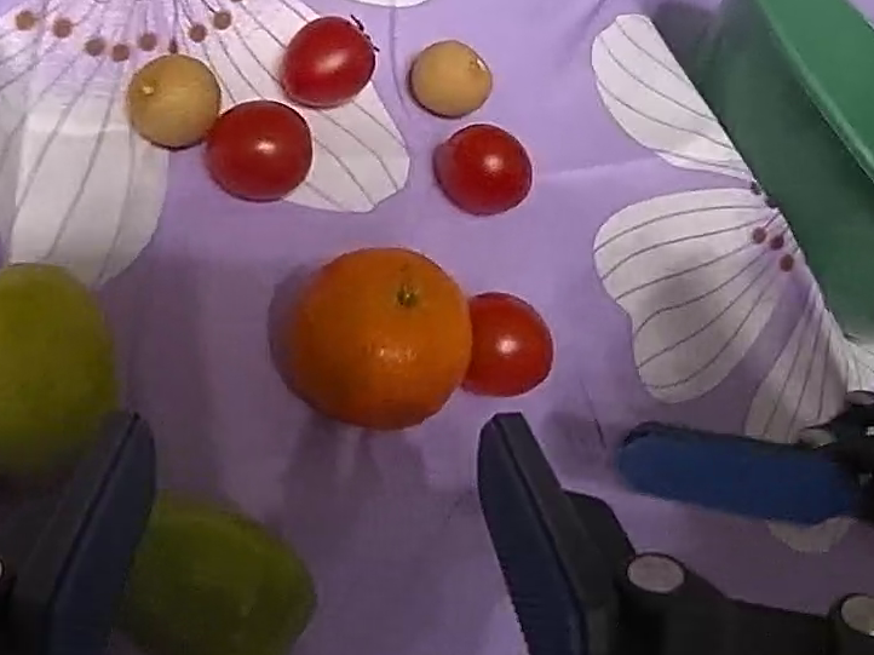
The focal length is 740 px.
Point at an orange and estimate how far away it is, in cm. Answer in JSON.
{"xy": [375, 332], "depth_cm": 15.7}
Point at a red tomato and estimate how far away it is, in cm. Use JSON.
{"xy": [254, 147], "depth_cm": 19.3}
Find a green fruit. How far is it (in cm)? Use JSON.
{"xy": [220, 601], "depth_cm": 11.8}
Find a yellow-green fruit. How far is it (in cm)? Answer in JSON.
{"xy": [33, 366], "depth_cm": 12.8}
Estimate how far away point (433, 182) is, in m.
0.237
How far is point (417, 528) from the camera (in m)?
0.168
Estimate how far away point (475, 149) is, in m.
0.222
